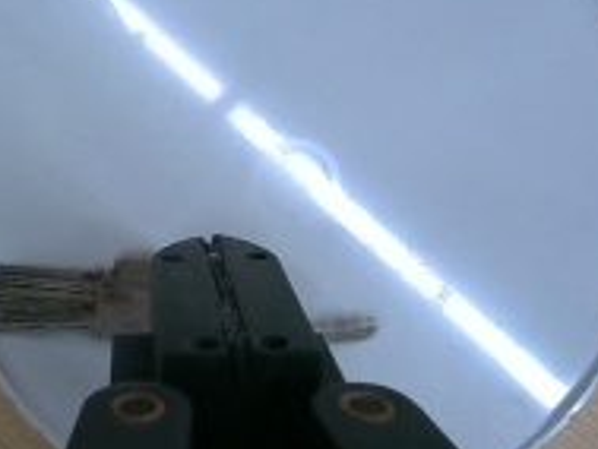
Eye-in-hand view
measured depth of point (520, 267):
7.1 in
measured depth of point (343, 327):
6.8 in
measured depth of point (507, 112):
7.1 in
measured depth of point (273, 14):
6.8 in
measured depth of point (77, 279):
6.3 in
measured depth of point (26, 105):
6.3 in
